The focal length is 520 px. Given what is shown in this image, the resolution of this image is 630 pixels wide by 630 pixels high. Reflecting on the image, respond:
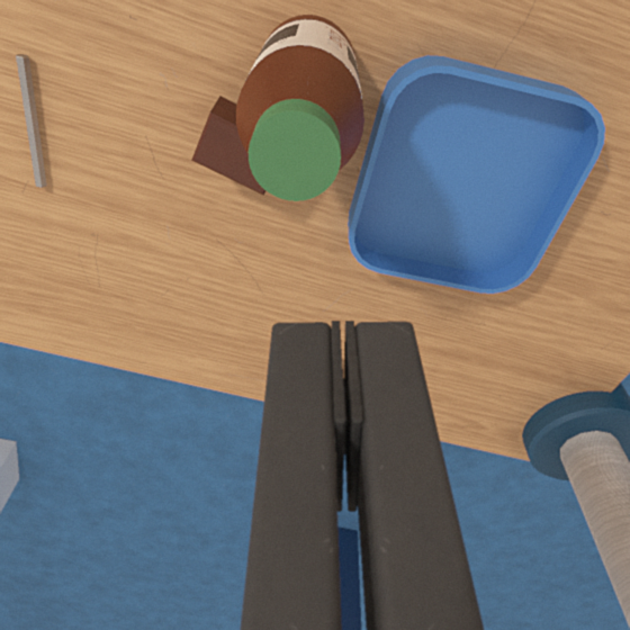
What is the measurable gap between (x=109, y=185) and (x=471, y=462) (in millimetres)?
1496

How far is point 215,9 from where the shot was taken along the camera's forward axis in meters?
0.248

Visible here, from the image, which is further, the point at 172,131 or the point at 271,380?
the point at 172,131

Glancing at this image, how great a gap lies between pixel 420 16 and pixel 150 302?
23.7cm

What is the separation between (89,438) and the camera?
1551mm

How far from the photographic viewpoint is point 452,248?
1.053 feet

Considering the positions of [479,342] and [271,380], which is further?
[479,342]

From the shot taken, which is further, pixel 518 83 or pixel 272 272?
pixel 272 272

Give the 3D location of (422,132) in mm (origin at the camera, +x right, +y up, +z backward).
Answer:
(57, 98, -278)

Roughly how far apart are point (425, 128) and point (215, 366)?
22.4 centimetres

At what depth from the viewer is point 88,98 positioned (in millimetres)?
275

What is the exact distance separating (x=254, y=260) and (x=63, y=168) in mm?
122

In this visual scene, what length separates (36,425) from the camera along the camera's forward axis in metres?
1.523

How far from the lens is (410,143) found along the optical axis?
0.925 ft

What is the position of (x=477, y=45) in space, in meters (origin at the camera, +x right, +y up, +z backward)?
(0.080, 0.132, -0.255)

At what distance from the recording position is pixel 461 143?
281 millimetres

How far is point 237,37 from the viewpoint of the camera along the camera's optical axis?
0.838 feet
